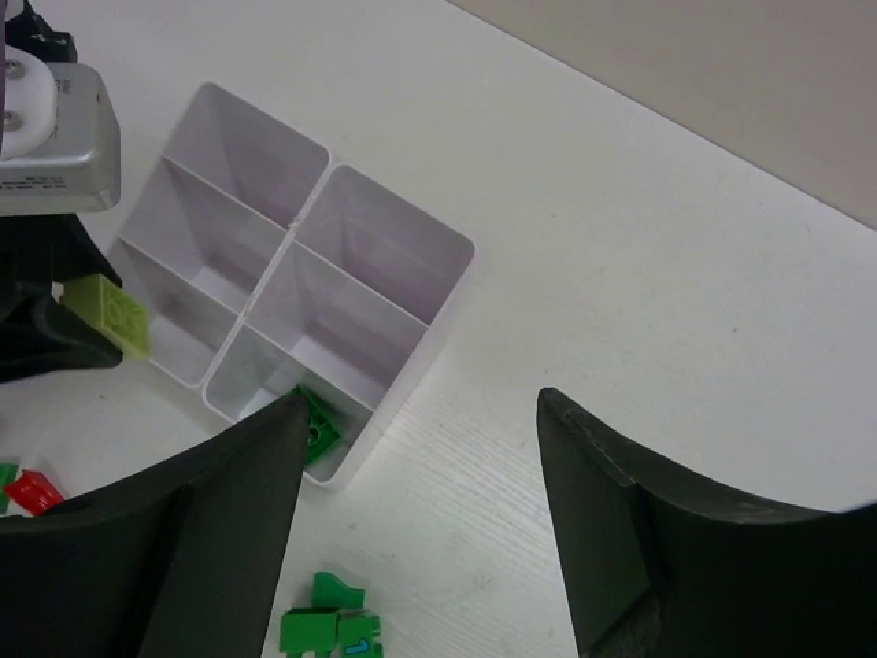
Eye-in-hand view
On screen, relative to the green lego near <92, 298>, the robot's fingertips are lower.
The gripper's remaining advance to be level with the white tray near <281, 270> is 6 inches.
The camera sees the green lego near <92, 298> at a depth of 11 inches.
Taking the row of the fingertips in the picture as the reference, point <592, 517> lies below it.
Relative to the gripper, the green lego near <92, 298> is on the left.
